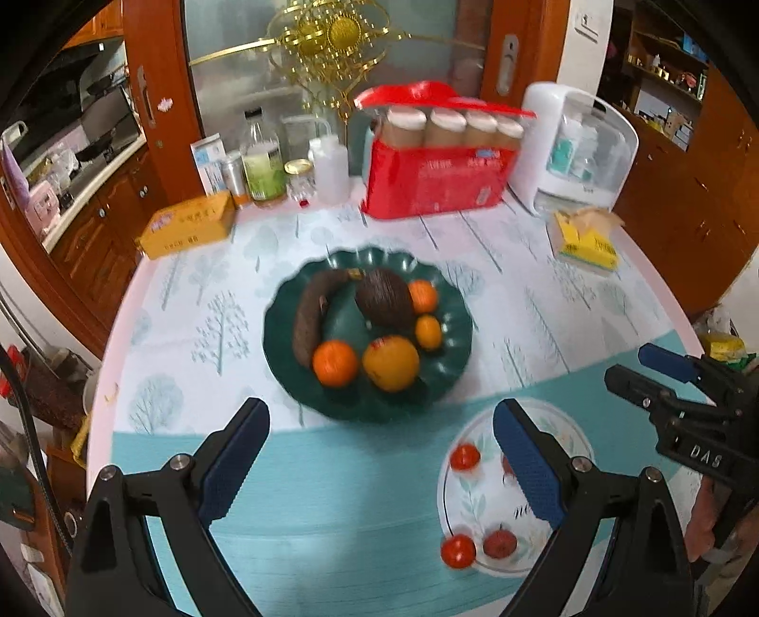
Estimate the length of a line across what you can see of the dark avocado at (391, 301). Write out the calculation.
True span ≈ 5.8 cm
Endpoints: (360, 311), (411, 295)
Span in the image = √((411 - 360)² + (311 - 295)²) = 53 px
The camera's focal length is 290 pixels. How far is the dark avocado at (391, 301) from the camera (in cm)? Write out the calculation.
Depth = focal length · true span / span in the image = 290 · 5.8 / 53 = 31.7 cm
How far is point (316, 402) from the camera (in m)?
0.27
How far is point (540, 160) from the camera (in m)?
0.42
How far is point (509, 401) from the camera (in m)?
0.10
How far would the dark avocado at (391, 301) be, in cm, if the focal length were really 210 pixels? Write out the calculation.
Depth = focal length · true span / span in the image = 210 · 5.8 / 53 = 23.0 cm
